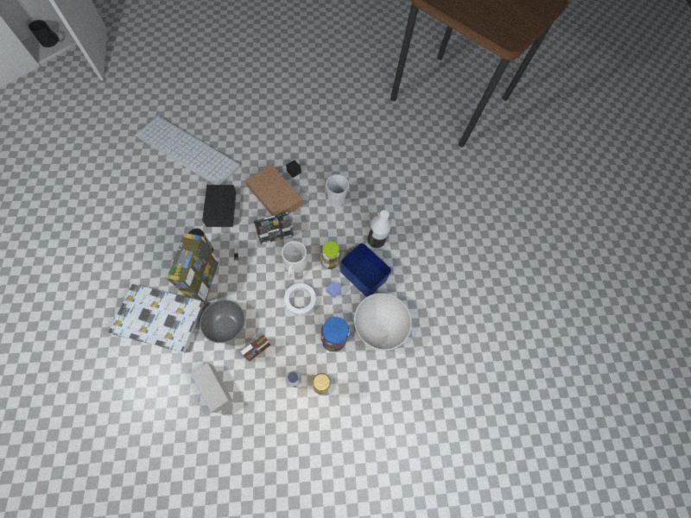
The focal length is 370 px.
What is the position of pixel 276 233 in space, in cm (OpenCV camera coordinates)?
(-24.7, -9.2, 134.4)

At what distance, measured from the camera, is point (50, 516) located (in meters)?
1.02

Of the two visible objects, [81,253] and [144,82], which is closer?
[81,253]

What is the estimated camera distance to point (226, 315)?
126.4cm

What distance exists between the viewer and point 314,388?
1.07 metres

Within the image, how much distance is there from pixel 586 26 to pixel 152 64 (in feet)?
7.36

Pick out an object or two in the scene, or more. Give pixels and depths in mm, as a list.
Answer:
- mug (294, 255): 1368 mm
- can (321, 383): 1076 mm
- box (219, 205): 1376 mm
- jar (334, 334): 1120 mm

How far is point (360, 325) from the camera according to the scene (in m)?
1.26

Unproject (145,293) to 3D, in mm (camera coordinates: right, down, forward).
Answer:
(-669, 114, 1249)

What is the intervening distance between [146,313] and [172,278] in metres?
0.23

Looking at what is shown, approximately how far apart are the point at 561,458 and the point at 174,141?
5.903 ft

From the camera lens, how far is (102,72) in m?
1.64

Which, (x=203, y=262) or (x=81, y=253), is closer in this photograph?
(x=203, y=262)

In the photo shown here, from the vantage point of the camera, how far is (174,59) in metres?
1.72

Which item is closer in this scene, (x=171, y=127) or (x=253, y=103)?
(x=171, y=127)

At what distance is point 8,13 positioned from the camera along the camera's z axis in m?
1.59

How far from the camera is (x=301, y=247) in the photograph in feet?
4.35

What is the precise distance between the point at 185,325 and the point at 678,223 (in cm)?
196.7
